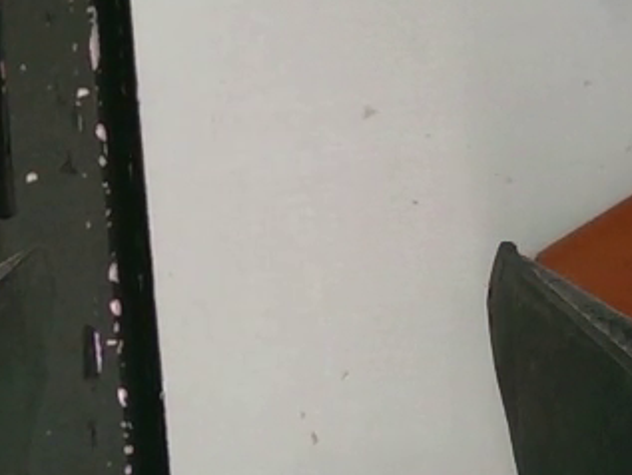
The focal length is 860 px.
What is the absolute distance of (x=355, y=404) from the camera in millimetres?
312

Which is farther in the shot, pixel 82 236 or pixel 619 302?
pixel 82 236

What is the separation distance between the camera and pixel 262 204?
12.51 inches

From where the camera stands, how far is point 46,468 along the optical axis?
1.084 feet

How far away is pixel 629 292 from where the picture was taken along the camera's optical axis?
0.274 m

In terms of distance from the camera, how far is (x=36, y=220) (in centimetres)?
33.1

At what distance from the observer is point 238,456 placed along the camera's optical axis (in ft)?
1.050

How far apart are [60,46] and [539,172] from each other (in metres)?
0.187

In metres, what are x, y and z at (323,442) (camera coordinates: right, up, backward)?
(0.002, -0.073, -0.315)

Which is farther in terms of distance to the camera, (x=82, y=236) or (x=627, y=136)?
(x=82, y=236)

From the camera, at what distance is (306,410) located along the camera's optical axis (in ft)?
1.036

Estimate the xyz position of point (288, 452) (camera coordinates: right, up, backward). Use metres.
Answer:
(-0.011, -0.077, -0.317)

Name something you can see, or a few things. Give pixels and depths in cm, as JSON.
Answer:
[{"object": "black base rail", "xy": [26, 94], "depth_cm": 33.1}, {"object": "table", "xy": [343, 174], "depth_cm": 31.2}]

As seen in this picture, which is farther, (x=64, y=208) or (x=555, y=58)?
(x=64, y=208)

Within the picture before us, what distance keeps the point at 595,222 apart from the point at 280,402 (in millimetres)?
127

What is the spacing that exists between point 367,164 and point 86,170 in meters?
0.108

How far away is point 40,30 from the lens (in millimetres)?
330

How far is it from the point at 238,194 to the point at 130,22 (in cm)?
8.2
